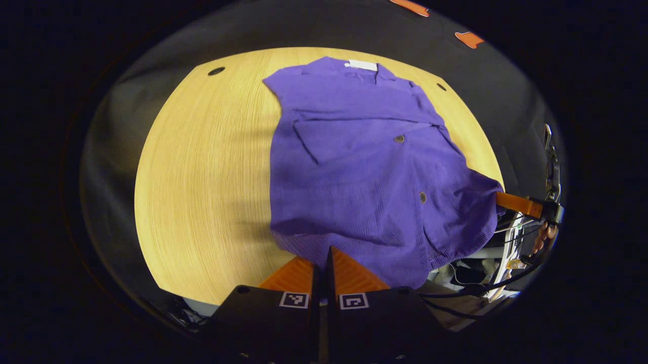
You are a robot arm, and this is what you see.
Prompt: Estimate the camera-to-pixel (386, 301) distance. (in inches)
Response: In this image, the depth of pixel (386, 301) is roughly 2 inches.

